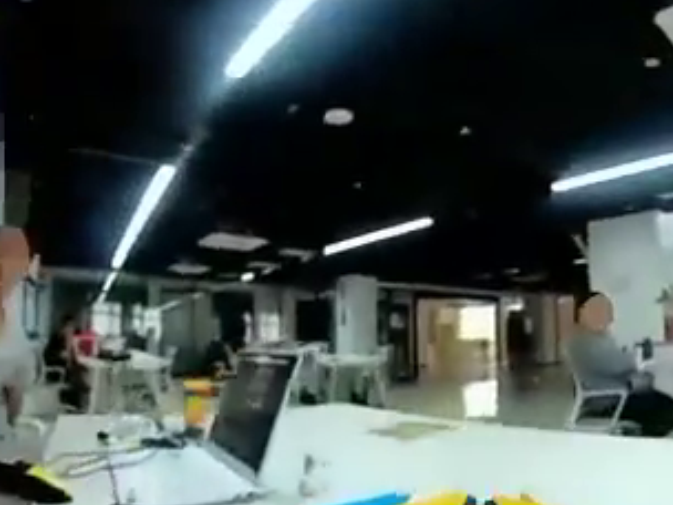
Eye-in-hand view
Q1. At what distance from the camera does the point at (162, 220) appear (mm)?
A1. 5699 millimetres

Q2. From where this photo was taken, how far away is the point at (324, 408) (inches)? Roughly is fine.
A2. 68 inches

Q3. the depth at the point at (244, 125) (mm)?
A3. 3592 millimetres

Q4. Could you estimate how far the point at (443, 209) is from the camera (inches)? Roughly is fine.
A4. 192 inches

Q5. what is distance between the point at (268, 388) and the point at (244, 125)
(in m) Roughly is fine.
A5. 3.09 metres

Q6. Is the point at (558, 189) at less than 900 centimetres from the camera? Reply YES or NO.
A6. YES

